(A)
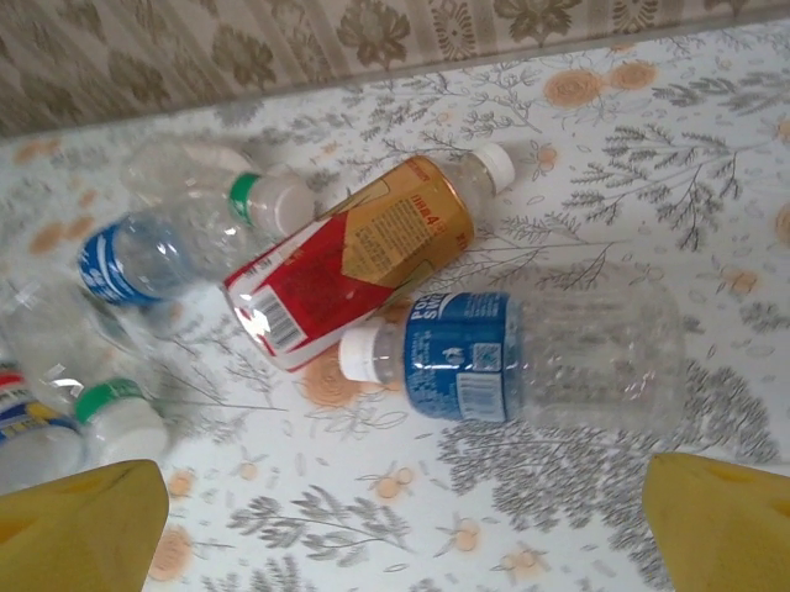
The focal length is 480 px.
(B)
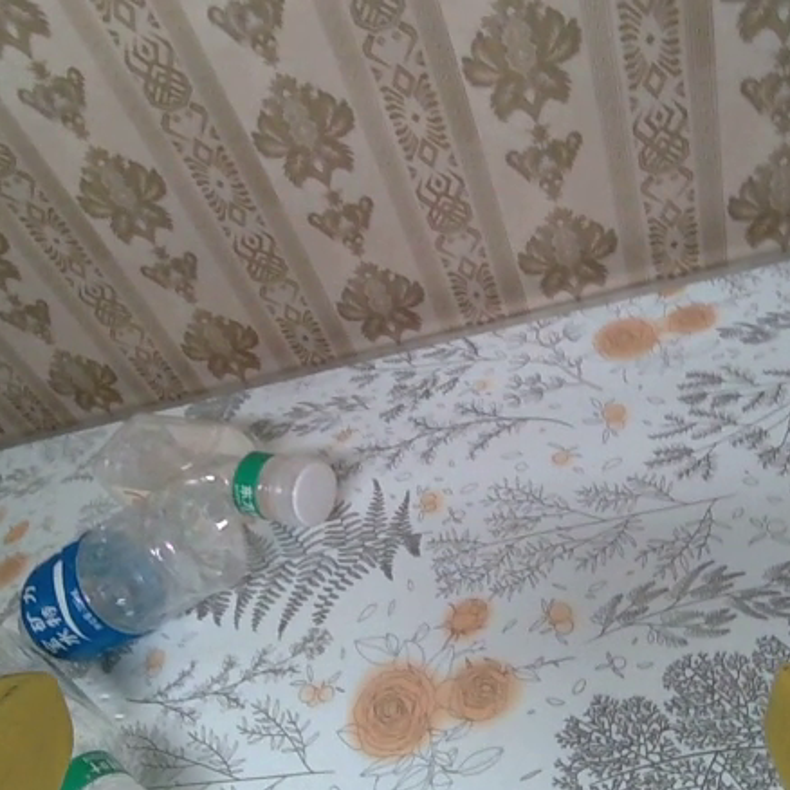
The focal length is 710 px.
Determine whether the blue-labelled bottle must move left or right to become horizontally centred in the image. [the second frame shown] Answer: right
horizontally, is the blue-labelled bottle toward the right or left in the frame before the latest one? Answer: right
